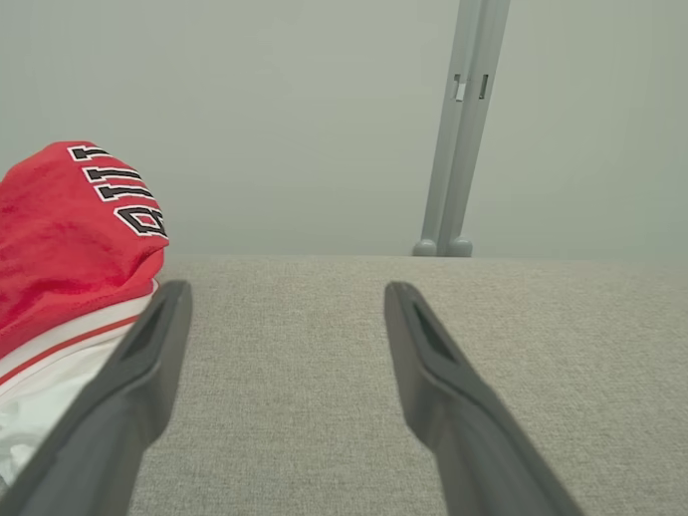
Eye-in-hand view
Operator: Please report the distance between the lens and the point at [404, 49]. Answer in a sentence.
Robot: From the viewpoint of this photo, the point at [404, 49] is 25.4 inches away.
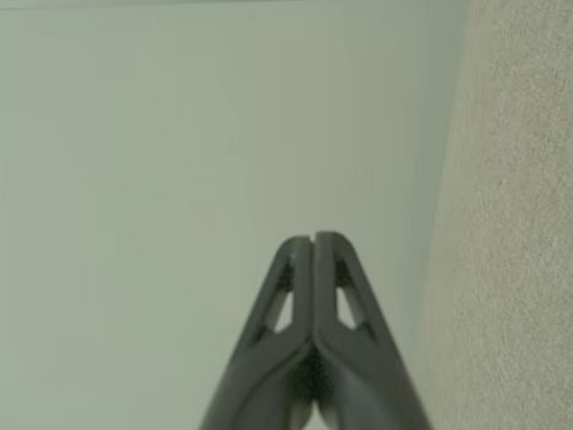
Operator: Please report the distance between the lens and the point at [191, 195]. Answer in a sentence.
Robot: From the viewpoint of this photo, the point at [191, 195] is 29.8 inches away.
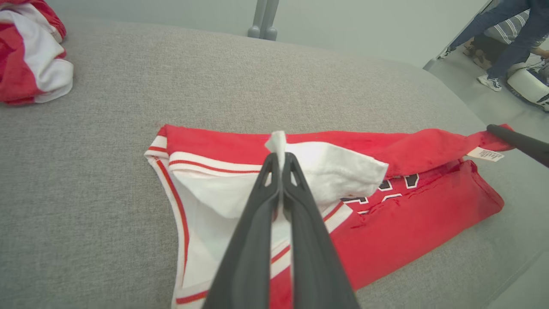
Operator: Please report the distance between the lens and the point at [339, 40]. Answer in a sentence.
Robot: From the viewpoint of this photo, the point at [339, 40] is 30.9 inches away.
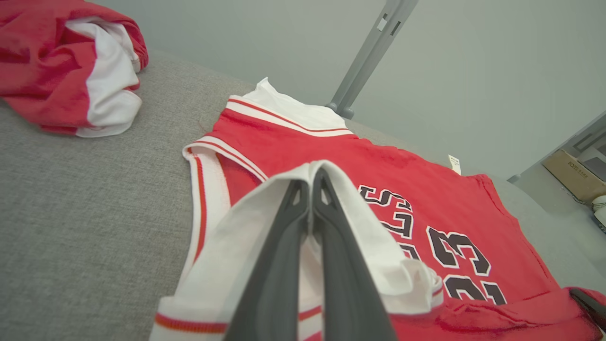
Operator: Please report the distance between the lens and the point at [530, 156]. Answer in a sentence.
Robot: From the viewpoint of this photo, the point at [530, 156] is 36.9 inches away.
